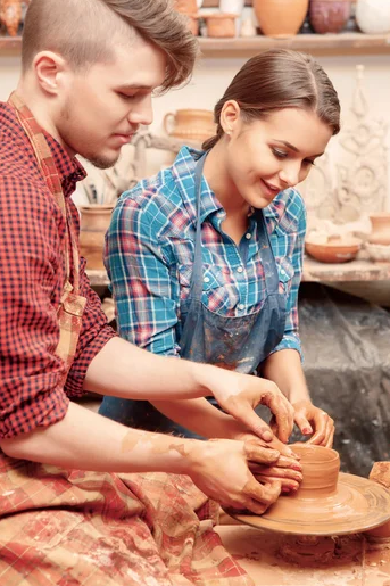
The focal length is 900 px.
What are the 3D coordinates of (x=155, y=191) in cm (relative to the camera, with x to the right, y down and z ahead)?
(-13, -34, 301)

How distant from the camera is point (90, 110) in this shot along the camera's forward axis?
217 cm

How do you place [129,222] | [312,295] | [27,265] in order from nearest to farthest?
[27,265], [129,222], [312,295]

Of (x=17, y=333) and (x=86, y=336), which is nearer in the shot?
(x=17, y=333)

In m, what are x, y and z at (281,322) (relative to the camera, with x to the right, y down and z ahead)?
(0.31, 0.11, 3.27)

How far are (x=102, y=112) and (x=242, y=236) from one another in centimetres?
110

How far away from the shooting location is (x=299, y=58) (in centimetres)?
299

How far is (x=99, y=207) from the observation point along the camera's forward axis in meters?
5.24

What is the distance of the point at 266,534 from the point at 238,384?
0.54m

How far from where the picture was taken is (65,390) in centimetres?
249

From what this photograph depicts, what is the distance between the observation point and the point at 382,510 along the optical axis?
241 centimetres

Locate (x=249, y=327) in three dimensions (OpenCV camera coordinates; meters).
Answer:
(0.19, 0.12, 3.19)

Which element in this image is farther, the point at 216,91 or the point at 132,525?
the point at 216,91

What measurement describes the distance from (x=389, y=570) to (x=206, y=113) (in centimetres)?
412

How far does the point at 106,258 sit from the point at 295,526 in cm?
118

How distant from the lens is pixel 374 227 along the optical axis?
5.43 m

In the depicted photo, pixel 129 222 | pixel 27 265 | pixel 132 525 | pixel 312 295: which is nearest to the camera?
pixel 27 265

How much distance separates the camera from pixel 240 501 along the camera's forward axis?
7.29 feet

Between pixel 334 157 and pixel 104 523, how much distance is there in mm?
4753

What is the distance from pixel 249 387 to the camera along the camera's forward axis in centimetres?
244

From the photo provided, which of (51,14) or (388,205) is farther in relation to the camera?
(388,205)

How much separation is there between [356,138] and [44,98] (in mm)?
4264

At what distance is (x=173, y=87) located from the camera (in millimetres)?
2500
